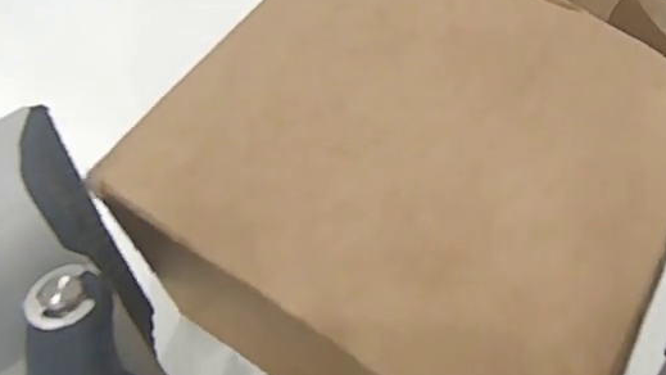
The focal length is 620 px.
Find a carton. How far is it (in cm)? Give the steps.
Location: (421, 159)
Opposite edges: (239, 23), (646, 314)
Size in pixels = sqrt((646 - 239)**2 + (314 - 23)**2) = 500 px
Physical size ~ 8.4 cm
Distance = focal length * physical size / size in pixels = 620 * 8.4 / 500 = 10.4 cm
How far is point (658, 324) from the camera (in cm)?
17.6
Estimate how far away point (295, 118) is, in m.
0.099
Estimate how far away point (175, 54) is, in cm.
19.8
